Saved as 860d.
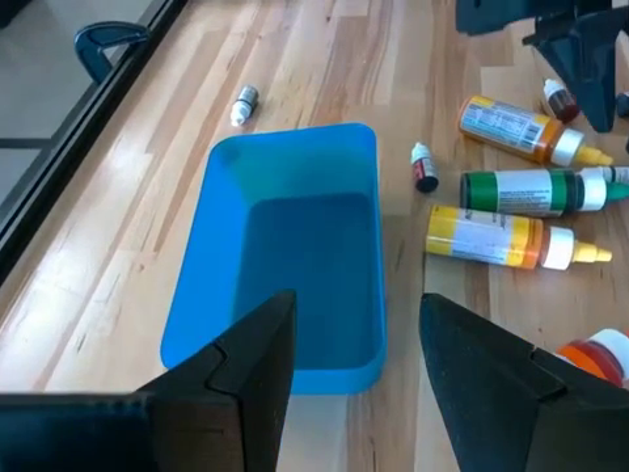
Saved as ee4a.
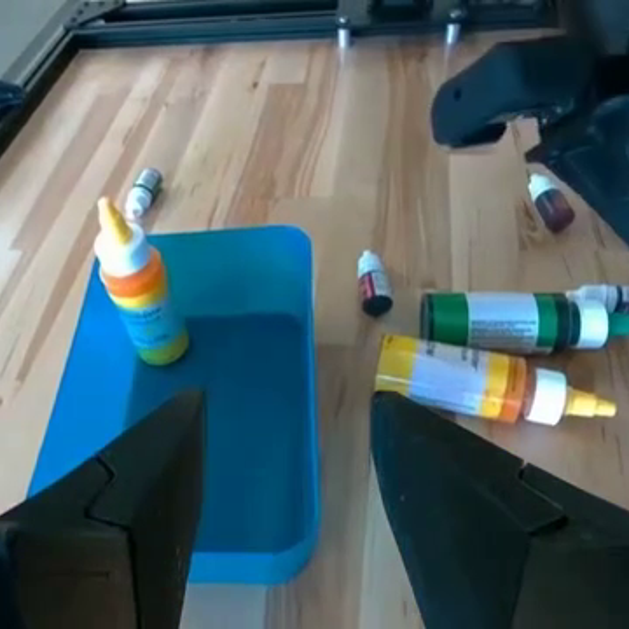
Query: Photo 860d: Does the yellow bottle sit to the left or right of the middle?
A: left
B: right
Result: B
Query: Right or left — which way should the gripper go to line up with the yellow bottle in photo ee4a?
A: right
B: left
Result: B
